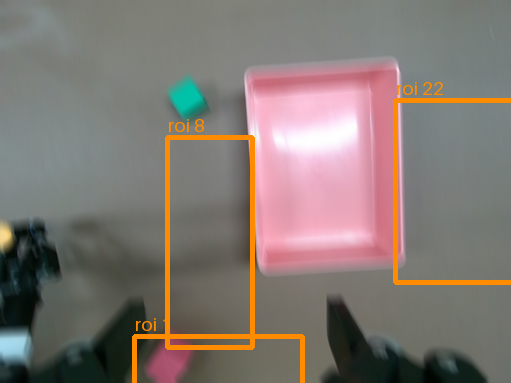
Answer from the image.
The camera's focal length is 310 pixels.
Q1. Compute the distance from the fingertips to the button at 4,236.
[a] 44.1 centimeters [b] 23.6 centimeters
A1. a

